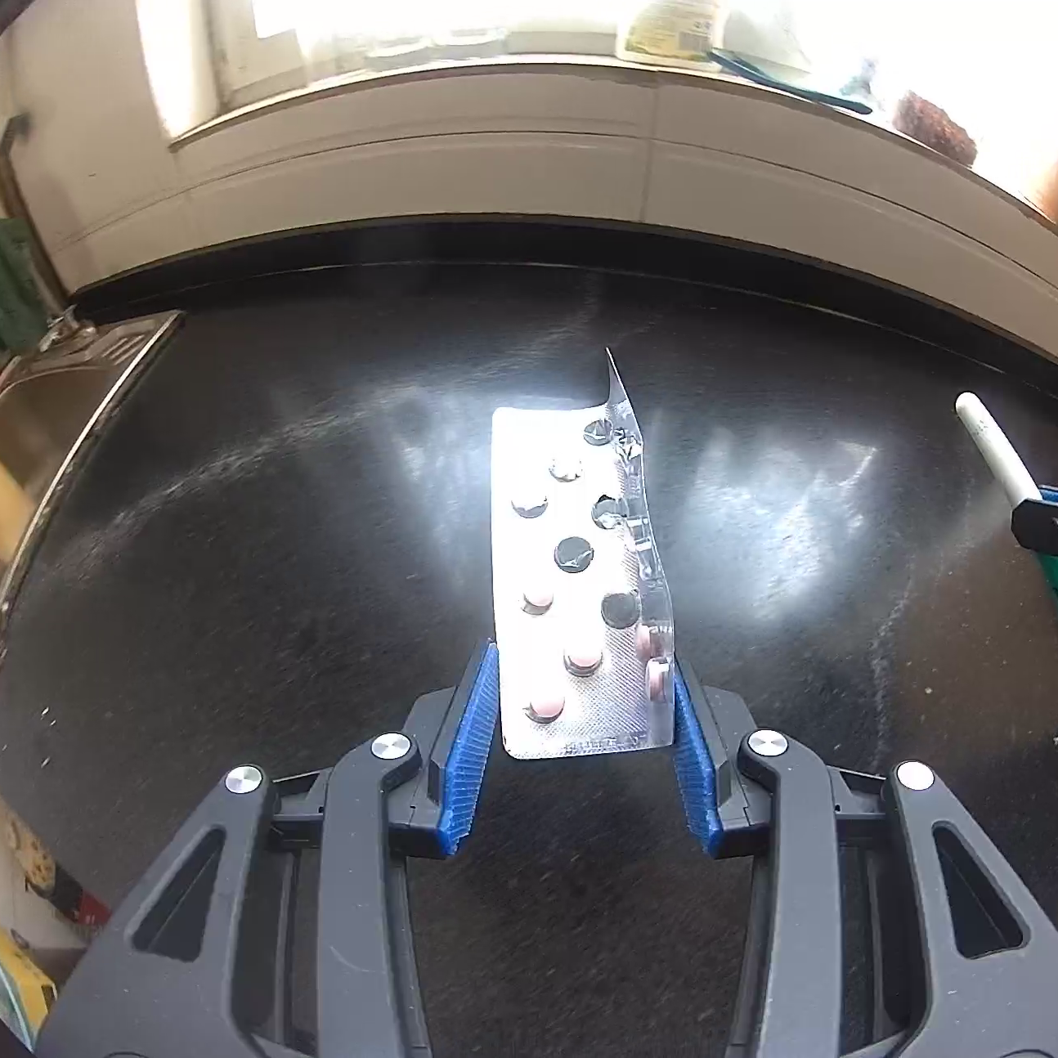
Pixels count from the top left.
Teleop here, how wide is the silver blister pack so I can set the jaws? Report lengths in mm. Roughly is fine. Spell it out.
Answer: forty-five millimetres
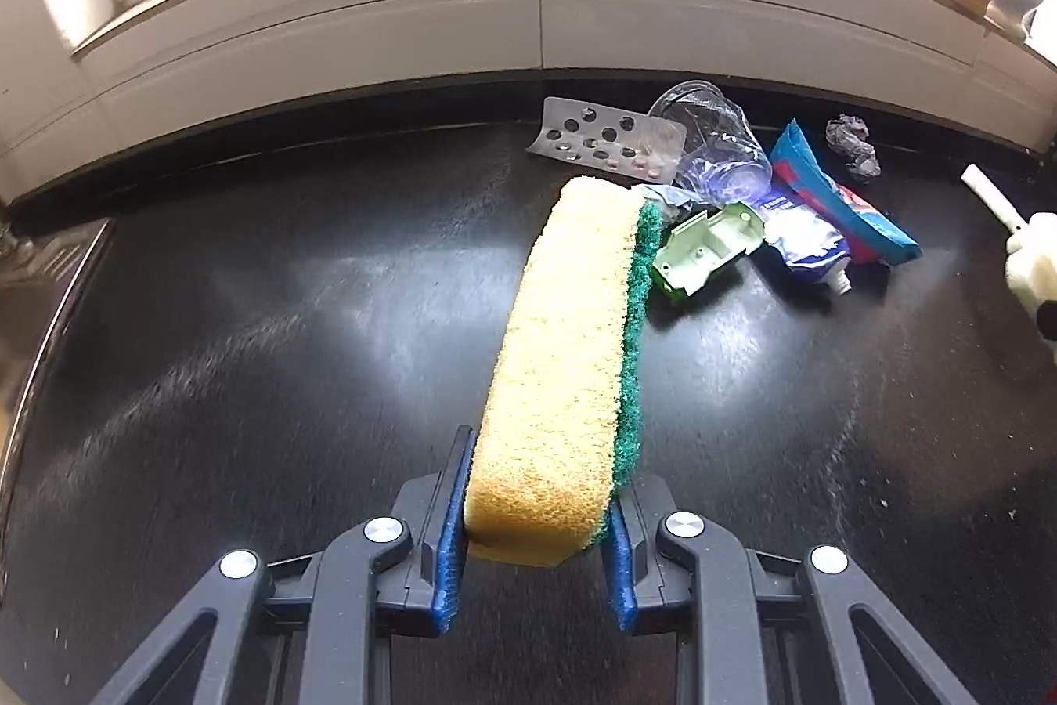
Teleop here, how wide is the yellow-green sponge so I can set the jaws? Report lengths in mm. Roughly is fine. Spell it out.
Answer: thirty millimetres
